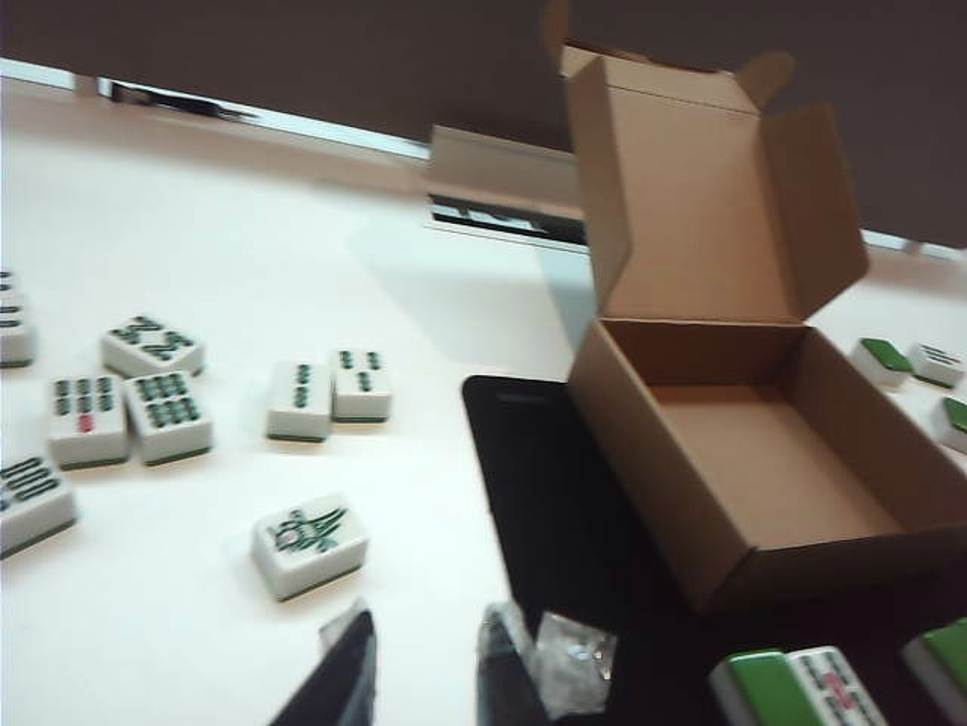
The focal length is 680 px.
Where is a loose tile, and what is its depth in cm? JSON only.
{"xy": [307, 543], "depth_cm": 30.7}
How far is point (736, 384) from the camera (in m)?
0.55
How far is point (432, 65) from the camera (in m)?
0.67
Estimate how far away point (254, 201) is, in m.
0.57
